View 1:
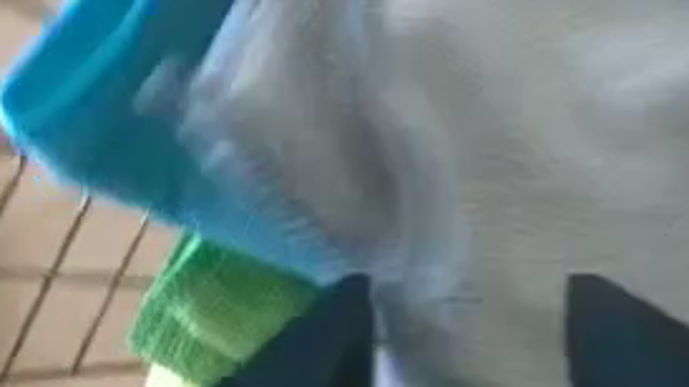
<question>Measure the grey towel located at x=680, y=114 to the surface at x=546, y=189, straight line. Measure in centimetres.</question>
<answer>3.1 cm.</answer>
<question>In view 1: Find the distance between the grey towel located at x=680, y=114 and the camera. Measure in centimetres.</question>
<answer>15.7 cm.</answer>
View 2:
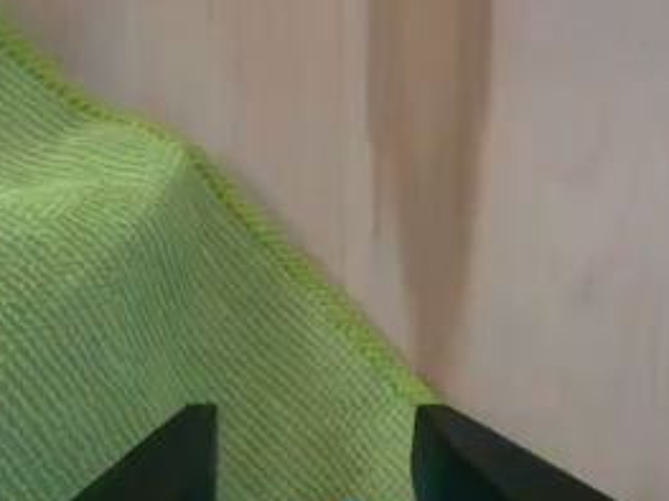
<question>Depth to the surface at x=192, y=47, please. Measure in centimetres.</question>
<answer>17.7 cm.</answer>
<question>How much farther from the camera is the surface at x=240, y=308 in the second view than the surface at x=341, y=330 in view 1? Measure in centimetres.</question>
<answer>7.0 cm.</answer>
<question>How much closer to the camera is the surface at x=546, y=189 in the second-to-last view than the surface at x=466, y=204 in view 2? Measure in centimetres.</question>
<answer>2.4 cm.</answer>
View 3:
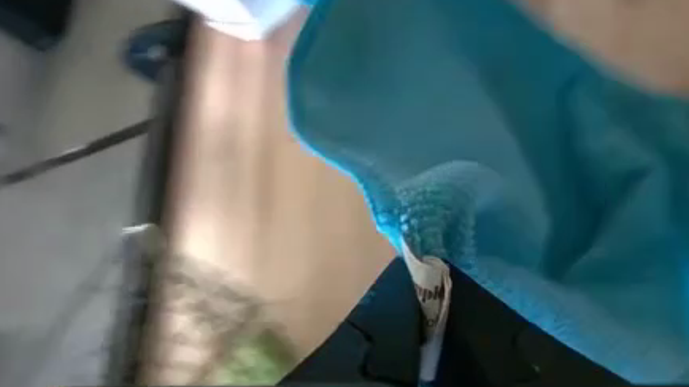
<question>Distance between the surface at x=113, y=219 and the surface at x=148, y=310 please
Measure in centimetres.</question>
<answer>186.5 cm.</answer>
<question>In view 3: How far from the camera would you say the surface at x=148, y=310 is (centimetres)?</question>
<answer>50.5 cm.</answer>
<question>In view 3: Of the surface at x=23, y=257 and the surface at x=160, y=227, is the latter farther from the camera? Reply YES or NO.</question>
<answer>NO.</answer>
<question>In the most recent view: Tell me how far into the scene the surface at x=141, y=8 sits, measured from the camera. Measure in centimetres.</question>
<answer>272.0 cm.</answer>
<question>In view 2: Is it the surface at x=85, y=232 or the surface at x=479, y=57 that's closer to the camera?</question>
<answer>The surface at x=85, y=232.</answer>
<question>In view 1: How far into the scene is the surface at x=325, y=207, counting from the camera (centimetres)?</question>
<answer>15.6 cm.</answer>
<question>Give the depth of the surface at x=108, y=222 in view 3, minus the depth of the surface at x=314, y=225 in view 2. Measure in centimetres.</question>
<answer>203.6 cm.</answer>
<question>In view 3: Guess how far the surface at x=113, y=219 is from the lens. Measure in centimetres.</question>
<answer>220.3 cm.</answer>
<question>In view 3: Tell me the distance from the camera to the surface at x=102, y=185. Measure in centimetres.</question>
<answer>233.7 cm.</answer>
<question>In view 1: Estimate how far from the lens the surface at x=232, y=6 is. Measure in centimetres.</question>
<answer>16.5 cm.</answer>
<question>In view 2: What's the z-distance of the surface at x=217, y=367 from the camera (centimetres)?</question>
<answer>15.1 cm.</answer>
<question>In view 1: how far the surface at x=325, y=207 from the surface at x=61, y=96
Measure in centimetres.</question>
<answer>5.3 cm.</answer>
